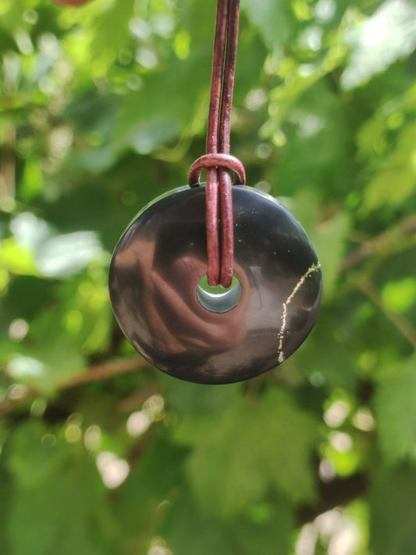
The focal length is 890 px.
How wide is the donut pendant from the gripper's point of view? Reply in plain English.
It's about 40 millimeters across.
Depth to the donut pendant, please. Reply in plain English.
The depth is 169 millimeters.
